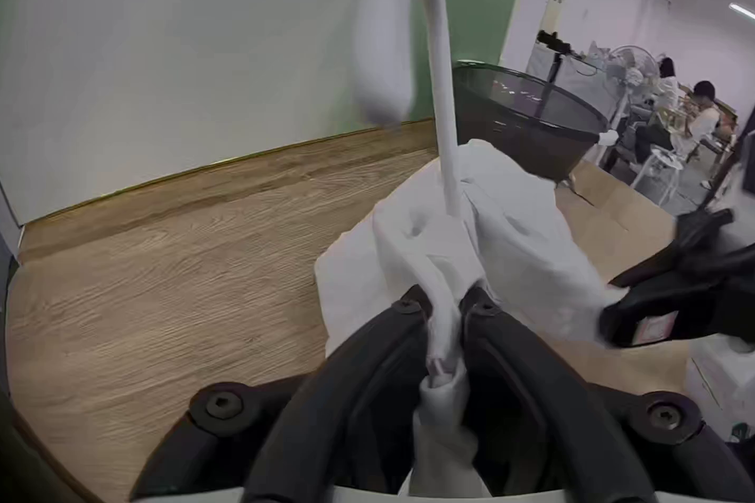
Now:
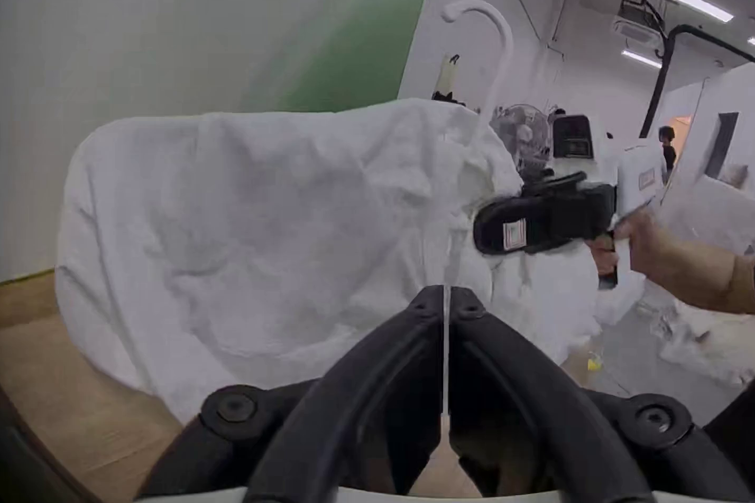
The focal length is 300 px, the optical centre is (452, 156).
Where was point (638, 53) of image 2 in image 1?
[748, 8]
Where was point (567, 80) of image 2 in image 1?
[674, 30]
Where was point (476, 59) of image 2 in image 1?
[580, 0]
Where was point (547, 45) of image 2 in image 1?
out of view
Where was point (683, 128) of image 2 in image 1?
out of view
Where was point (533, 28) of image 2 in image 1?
out of view
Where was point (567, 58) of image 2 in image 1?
[674, 7]
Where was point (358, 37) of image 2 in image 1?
out of view
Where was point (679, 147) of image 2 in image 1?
out of view
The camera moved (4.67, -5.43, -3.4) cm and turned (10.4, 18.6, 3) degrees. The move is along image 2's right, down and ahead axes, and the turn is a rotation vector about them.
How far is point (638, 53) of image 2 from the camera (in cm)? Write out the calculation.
Same point in image 1: (748, 8)
Lens distortion: too large to triangulate
Estimated depth ≈ 614.8 cm
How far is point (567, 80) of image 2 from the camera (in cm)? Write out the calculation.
Same point in image 1: (674, 30)
Lens distortion: too large to triangulate
Estimated depth ≈ 738.0 cm
